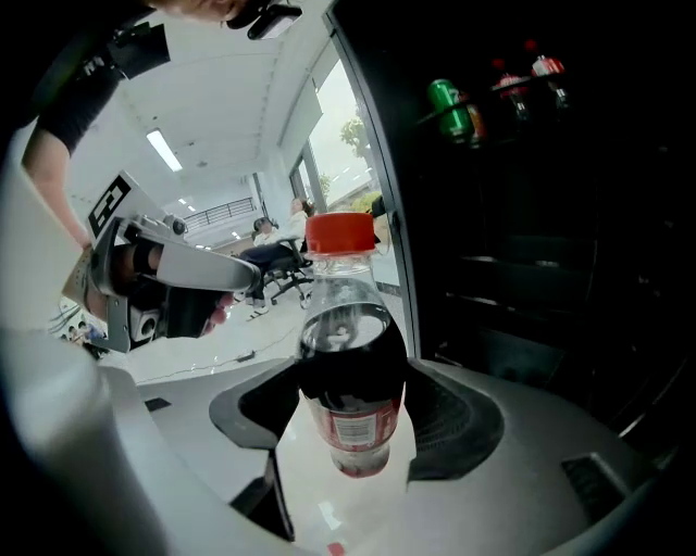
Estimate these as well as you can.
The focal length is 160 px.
[request] If I drew a straight line from the surface at x=224, y=165 to the surface at x=297, y=159, how long would it be? Use a full sentence.
[reply] Between the surface at x=224, y=165 and the surface at x=297, y=159, the distance is 2.17 m.
[request] Pick the nearer of the surface at x=295, y=178 and the surface at x=297, y=159. Use a full sentence.
[reply] Depth-wise, of the surface at x=295, y=178 and the surface at x=297, y=159, the nearer is the surface at x=297, y=159.
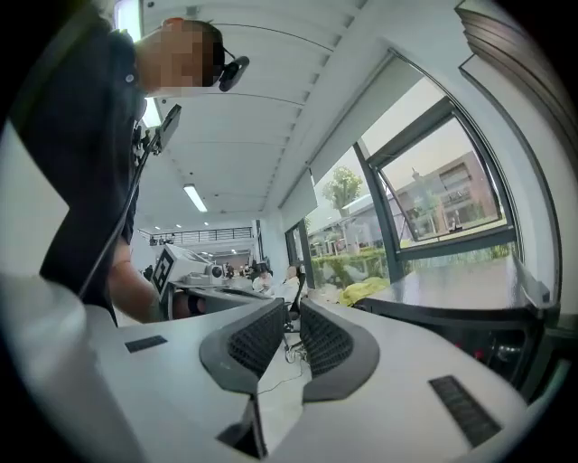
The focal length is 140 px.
[request] If I drew a straight line from the surface at x=227, y=124 to the surface at x=383, y=154, how long would it be? Use a full sentence.
[reply] Between the surface at x=227, y=124 and the surface at x=383, y=154, the distance is 1.82 m.
[request] Pick the nearer of the surface at x=227, y=124 and the surface at x=282, y=155. Use a full sentence.
[reply] Depth-wise, of the surface at x=227, y=124 and the surface at x=282, y=155, the nearer is the surface at x=227, y=124.
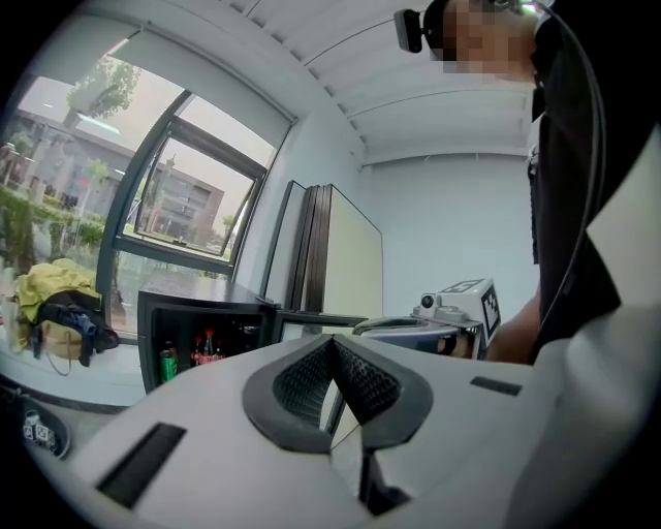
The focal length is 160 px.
[request] If I drew a straight line from the surface at x=209, y=187 to the surface at x=303, y=284, how long would it be? Use a full sentence.
[reply] Between the surface at x=209, y=187 and the surface at x=303, y=284, the distance is 1.09 m.
[request] Pick the nearer of the surface at x=323, y=216 and the surface at x=216, y=298. Use a full sentence.
[reply] Depth-wise, of the surface at x=323, y=216 and the surface at x=216, y=298, the nearer is the surface at x=216, y=298.
